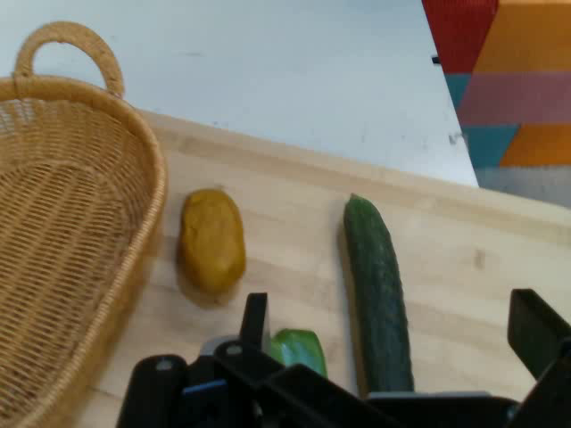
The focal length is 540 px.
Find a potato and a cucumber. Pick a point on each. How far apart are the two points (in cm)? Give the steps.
Potato: pixel (212, 240), depth ≈ 43.0 cm
Cucumber: pixel (379, 308), depth ≈ 42.1 cm
Difference across the image ≈ 14.2 cm
Depth difference = 43.0 - 42.1 = 0.9 cm
Total distance = √(difference across the image² + depth difference²) = √(14.2² + 0.9²) = 14.2 cm
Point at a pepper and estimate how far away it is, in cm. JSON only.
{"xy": [299, 349], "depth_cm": 40.6}
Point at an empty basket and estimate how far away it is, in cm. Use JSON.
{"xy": [70, 249], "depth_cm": 47.8}
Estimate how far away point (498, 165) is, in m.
1.378
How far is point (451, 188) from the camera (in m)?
0.532
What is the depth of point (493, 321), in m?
0.457
